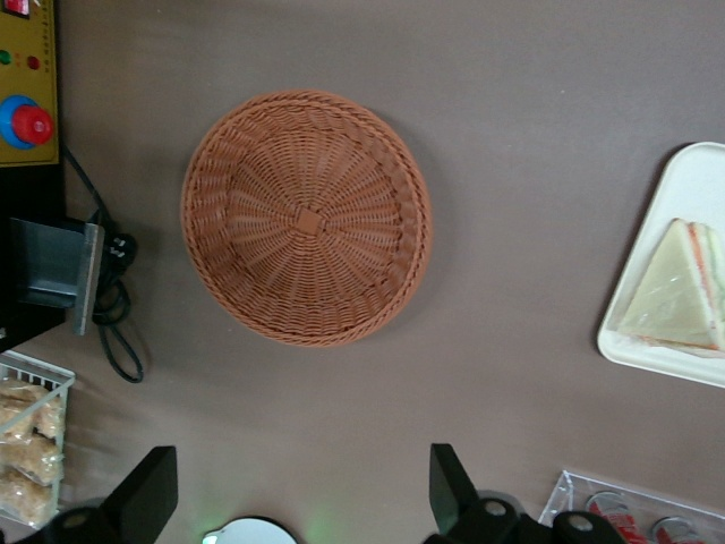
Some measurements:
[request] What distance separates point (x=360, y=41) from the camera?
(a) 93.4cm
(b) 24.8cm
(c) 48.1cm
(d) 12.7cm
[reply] c
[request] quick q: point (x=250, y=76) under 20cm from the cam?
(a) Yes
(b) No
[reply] b
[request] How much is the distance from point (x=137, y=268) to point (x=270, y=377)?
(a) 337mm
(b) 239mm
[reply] b
